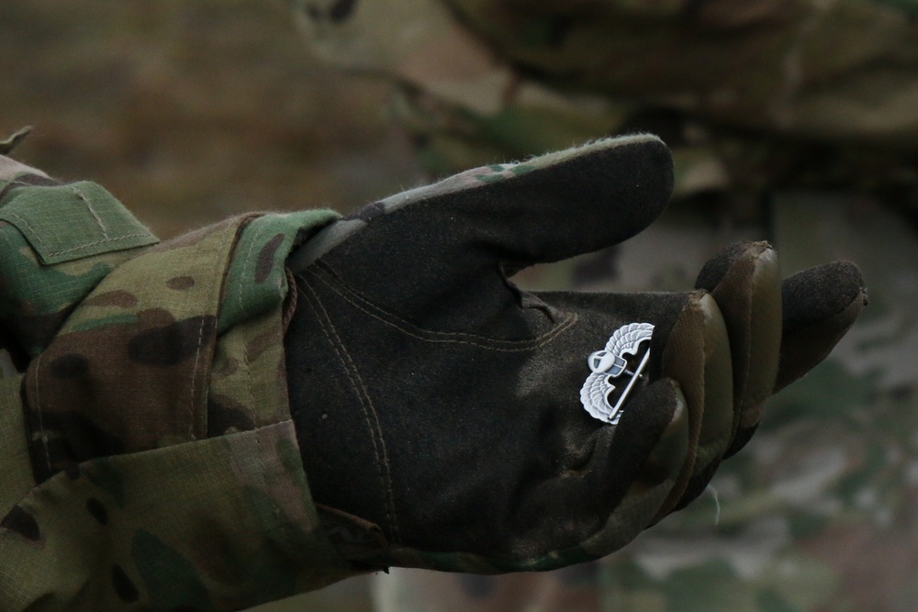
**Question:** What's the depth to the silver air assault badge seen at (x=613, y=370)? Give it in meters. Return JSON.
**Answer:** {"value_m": 0.551}

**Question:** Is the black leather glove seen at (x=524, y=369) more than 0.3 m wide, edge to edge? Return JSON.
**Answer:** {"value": false}

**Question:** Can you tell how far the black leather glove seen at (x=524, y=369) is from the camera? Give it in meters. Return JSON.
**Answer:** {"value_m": 0.556}

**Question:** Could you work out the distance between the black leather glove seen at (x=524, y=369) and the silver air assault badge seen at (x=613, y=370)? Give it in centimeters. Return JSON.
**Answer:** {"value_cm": 3.0}

